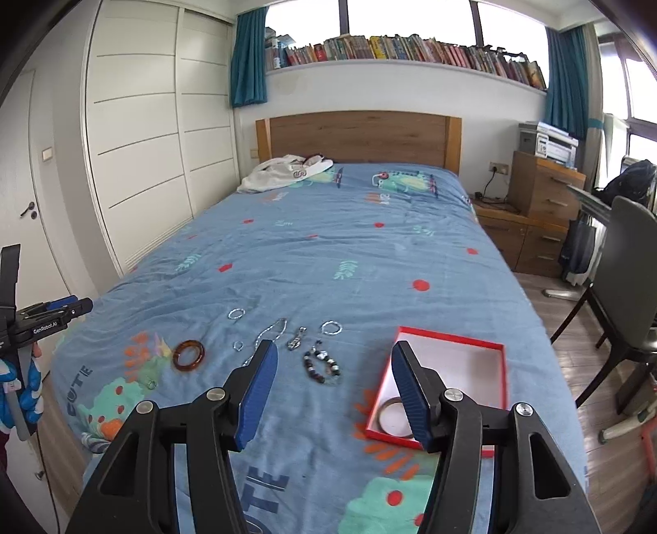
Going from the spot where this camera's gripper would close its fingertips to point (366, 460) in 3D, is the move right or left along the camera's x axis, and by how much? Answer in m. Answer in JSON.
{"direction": "right", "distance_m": 0.043}

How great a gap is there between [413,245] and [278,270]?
43.6 centimetres

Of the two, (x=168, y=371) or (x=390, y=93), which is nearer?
(x=168, y=371)

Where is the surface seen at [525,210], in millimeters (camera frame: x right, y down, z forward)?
(1291, -472, 1301)

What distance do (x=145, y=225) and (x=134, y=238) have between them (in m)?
0.111

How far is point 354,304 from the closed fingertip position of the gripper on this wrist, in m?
0.427

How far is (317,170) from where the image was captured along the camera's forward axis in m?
1.467

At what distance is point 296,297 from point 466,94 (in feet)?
6.050

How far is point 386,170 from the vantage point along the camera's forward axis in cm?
141.1

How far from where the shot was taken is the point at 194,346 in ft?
1.501

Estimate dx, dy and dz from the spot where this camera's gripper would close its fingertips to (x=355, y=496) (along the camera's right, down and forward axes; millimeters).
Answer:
(26, 241, 108)

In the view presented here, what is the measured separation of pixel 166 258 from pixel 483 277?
1.072 meters

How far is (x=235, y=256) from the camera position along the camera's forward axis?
75.7 centimetres

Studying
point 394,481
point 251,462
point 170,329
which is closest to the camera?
point 394,481

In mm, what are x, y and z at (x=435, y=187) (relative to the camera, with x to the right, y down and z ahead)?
(563, -517, 1271)

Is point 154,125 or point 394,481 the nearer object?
point 394,481

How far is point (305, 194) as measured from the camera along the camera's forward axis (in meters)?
1.282

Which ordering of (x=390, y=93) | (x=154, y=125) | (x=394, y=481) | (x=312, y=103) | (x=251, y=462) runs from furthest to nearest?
1. (x=312, y=103)
2. (x=390, y=93)
3. (x=154, y=125)
4. (x=251, y=462)
5. (x=394, y=481)

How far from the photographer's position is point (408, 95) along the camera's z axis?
1.389m

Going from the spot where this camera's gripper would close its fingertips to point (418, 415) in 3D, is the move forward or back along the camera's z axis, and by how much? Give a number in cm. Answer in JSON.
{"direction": "back", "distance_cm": 6.2}

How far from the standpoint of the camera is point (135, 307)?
22.47 inches

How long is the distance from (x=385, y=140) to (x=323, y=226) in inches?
43.58

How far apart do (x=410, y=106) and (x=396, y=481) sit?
77.39 inches

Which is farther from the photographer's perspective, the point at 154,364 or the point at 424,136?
the point at 424,136

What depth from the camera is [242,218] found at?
106.1 centimetres

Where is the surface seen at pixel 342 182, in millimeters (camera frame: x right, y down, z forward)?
(48, -568, 1402)

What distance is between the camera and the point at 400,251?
755 mm
